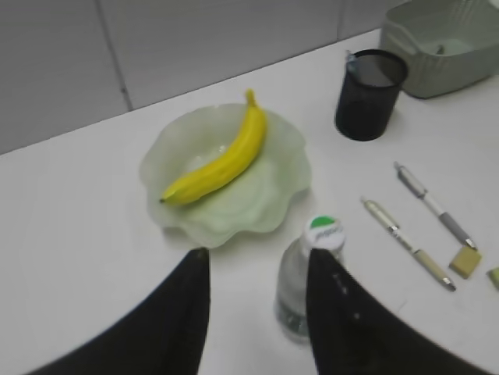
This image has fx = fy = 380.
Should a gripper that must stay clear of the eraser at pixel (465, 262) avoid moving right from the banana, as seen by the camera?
yes
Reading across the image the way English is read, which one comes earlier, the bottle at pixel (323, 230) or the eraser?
the bottle
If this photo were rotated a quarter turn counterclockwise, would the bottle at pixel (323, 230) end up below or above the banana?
above
